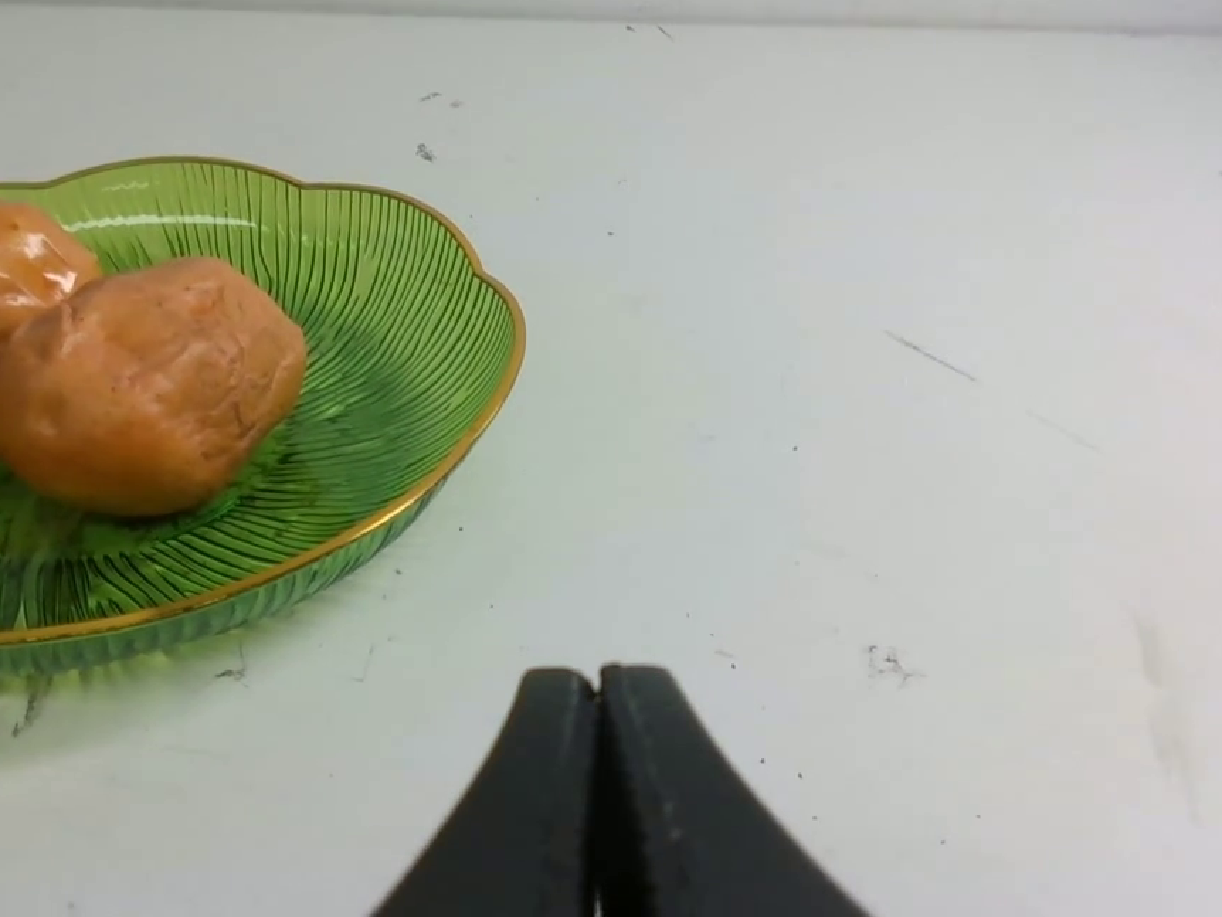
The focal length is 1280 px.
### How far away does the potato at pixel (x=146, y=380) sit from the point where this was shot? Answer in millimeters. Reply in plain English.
Somewhere near 327 mm.

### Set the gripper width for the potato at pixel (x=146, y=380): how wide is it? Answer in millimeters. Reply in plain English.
Around 81 mm across.

